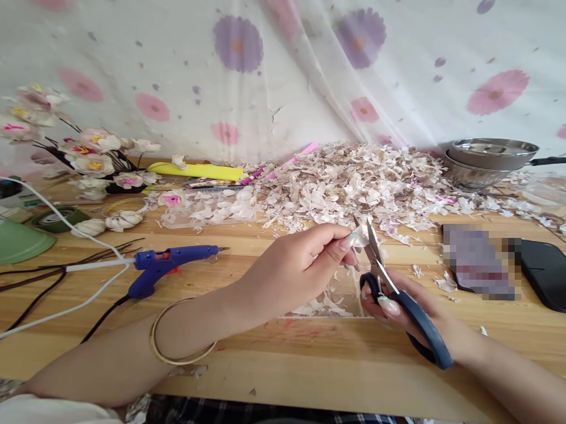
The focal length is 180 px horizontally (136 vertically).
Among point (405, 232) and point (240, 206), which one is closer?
point (405, 232)

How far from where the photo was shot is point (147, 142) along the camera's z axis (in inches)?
19.23

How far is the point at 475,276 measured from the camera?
258mm

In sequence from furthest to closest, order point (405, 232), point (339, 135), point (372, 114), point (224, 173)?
point (224, 173)
point (339, 135)
point (372, 114)
point (405, 232)

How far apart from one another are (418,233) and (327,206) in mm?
193

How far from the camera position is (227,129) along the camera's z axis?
0.513m

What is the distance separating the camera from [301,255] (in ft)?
0.446

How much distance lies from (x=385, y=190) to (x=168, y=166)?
0.579 meters

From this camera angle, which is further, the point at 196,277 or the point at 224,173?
the point at 224,173

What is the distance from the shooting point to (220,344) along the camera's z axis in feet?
0.776

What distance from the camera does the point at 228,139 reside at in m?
0.539

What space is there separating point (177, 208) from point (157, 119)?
1.063 feet

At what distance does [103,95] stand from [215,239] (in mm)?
526

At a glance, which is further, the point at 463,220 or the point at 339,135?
the point at 339,135

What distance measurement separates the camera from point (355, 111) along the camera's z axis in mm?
396

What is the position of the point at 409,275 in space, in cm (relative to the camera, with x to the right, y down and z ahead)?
(20.5, 13.6, 27.3)

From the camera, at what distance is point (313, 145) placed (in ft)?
1.654

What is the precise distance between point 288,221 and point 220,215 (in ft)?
0.491

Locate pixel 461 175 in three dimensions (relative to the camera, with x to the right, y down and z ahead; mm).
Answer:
(440, -121, 403)

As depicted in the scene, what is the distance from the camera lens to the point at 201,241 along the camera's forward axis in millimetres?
380

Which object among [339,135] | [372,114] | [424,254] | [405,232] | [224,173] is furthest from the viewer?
[224,173]

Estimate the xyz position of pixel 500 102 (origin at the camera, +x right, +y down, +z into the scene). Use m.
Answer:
(0.468, -0.314, 0.343)

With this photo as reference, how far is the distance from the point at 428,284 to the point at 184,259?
1.226ft
